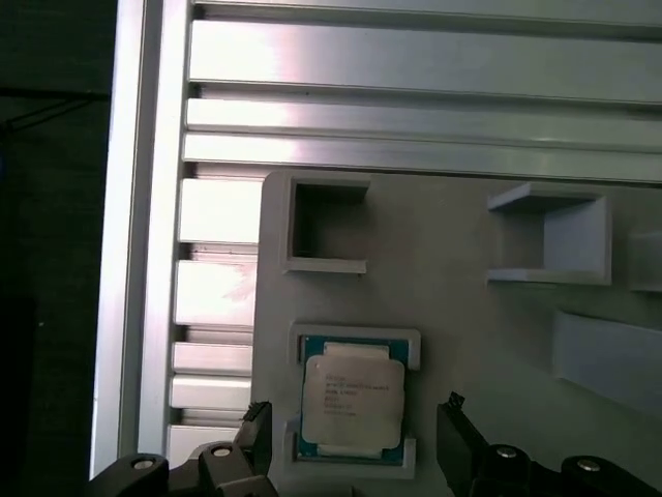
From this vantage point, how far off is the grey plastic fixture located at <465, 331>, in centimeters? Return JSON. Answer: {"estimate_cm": 19.2}
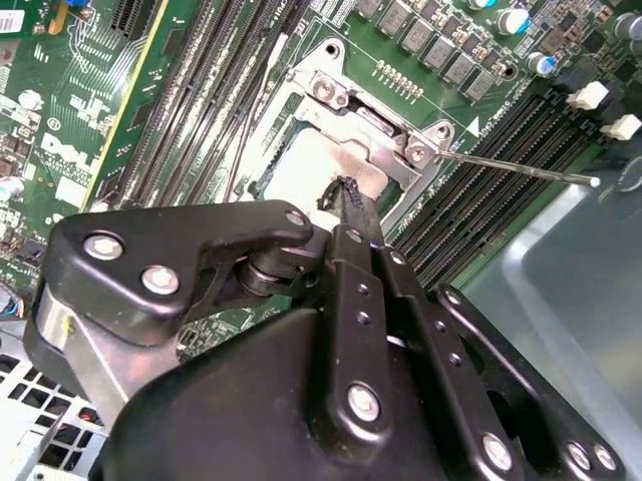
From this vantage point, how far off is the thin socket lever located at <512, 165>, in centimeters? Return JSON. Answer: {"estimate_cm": 12.5}
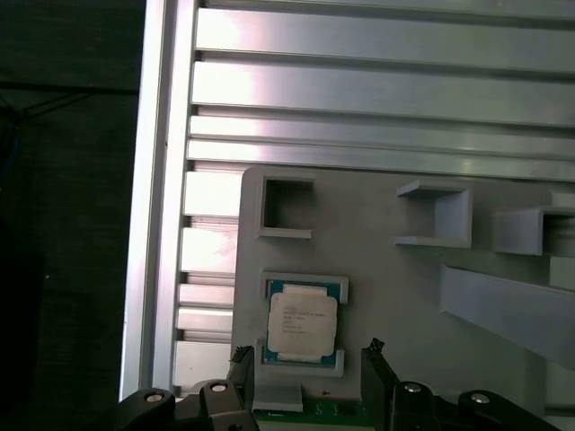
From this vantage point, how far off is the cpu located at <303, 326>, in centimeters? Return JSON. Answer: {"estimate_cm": 22.7}
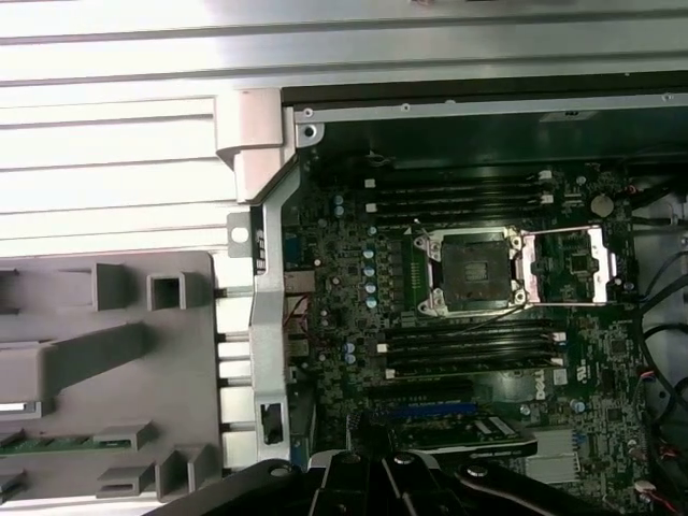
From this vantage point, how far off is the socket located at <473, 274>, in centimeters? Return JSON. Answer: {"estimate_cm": 36.3}
